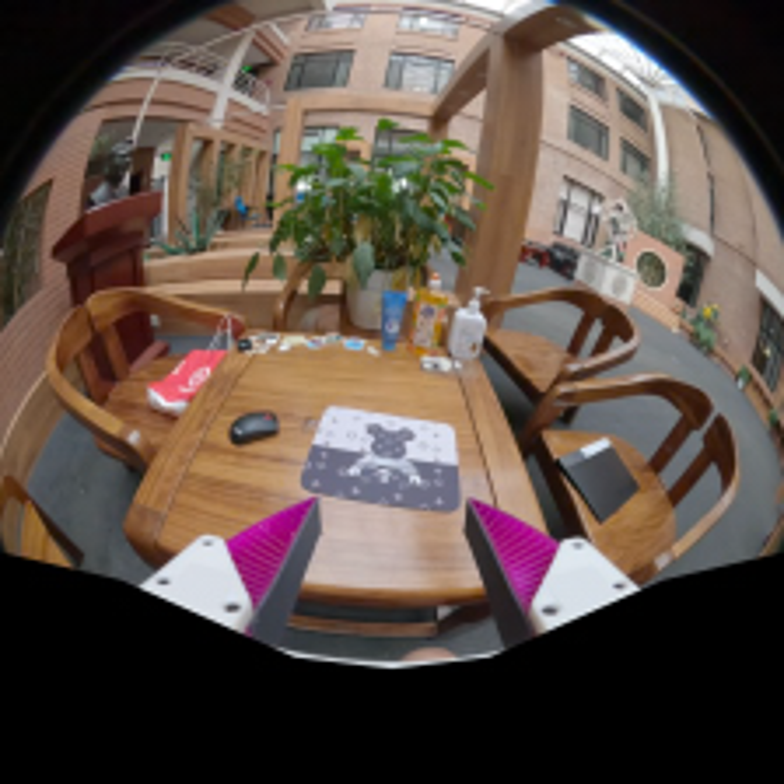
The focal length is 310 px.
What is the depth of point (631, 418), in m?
1.722
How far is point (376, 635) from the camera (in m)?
0.606
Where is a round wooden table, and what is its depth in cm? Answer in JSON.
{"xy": [211, 491], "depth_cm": 39.9}
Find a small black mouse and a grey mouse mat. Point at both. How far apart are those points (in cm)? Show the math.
Small black mouse: at (253, 428), depth ≈ 49.6 cm
Grey mouse mat: at (383, 456), depth ≈ 51.5 cm
Difference across the image ≈ 23.2 cm
Depth difference = 51.5 - 49.6 = 1.9 cm
Distance = √(difference across the image² + depth difference²) = √(23.2² + 1.9²) = 23.3 cm
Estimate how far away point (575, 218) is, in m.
5.613
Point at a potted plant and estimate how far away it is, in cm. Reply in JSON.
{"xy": [365, 211], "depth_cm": 99.2}
